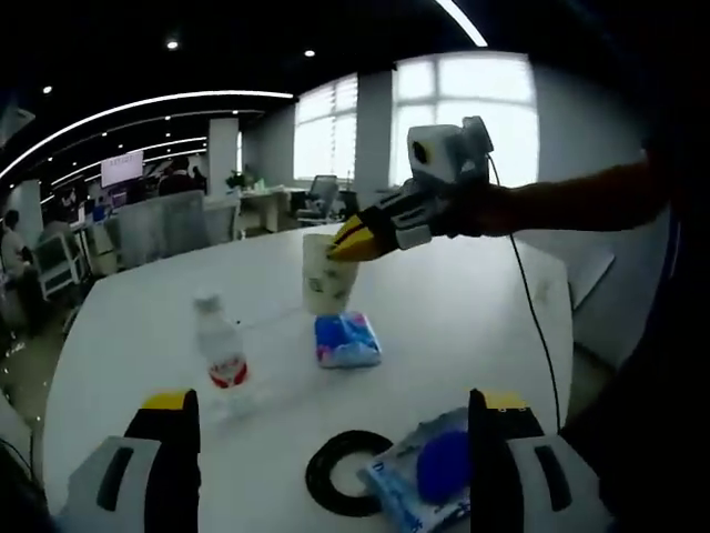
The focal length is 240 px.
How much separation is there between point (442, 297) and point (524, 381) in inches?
11.46

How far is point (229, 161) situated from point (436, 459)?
5.76 m

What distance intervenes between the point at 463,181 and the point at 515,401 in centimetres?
21.3

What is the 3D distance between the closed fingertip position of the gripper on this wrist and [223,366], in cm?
18.2

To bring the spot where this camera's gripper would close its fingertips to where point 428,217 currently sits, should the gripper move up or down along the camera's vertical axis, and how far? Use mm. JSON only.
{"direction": "up", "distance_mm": 119}

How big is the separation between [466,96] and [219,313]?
2.79 m

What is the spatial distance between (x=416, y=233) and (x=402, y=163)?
289.1cm

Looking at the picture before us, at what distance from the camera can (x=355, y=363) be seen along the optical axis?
1.178 ft

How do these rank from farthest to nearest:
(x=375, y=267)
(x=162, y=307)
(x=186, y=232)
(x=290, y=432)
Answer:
(x=186, y=232) → (x=375, y=267) → (x=162, y=307) → (x=290, y=432)

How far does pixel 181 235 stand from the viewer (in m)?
0.86

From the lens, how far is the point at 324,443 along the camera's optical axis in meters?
0.24

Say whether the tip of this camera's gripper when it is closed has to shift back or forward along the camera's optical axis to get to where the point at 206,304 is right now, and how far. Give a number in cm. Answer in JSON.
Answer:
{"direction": "forward", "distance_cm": 9.3}

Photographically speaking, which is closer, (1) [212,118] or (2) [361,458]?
(2) [361,458]

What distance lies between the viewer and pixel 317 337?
394 mm

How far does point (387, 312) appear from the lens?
49.0 cm

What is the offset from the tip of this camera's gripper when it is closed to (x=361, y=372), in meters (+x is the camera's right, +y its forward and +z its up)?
(0.025, 0.226, -0.094)

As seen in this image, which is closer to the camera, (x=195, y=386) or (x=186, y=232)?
(x=195, y=386)

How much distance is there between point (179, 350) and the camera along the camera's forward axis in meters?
0.36

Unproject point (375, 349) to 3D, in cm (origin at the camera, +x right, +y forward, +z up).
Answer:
(4.7, 37.2, -11.2)

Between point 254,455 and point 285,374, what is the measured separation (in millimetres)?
146

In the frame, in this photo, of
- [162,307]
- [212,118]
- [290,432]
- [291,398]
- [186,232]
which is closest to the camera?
[290,432]

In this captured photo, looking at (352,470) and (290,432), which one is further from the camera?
(290,432)

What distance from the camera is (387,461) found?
7.22 inches

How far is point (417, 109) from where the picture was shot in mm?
2187

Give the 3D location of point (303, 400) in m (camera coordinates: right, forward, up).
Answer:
(-0.062, 0.302, -0.171)

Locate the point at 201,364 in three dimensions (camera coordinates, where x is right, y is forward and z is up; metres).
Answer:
(-0.259, 0.342, -0.150)

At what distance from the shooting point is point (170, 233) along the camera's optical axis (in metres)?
0.83
